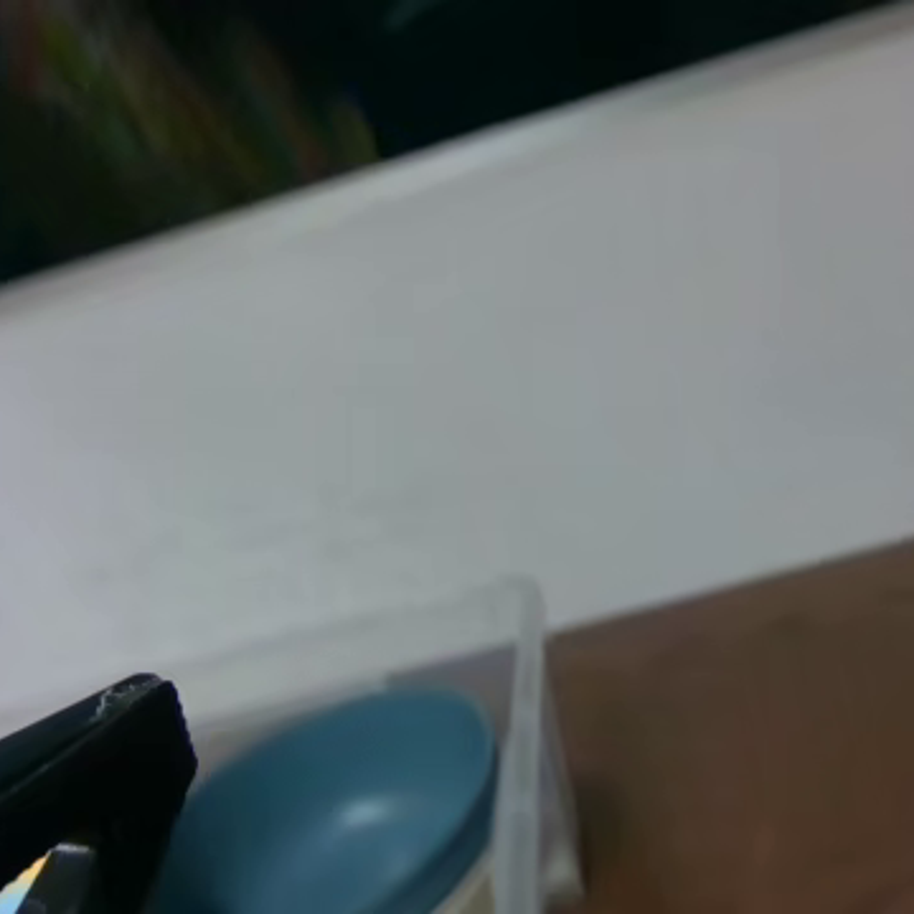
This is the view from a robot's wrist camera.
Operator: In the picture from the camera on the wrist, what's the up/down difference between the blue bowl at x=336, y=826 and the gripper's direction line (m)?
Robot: down: 0.269 m
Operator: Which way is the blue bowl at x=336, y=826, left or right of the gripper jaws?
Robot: left
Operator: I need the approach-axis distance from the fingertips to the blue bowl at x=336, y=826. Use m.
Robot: roughly 0.223 m
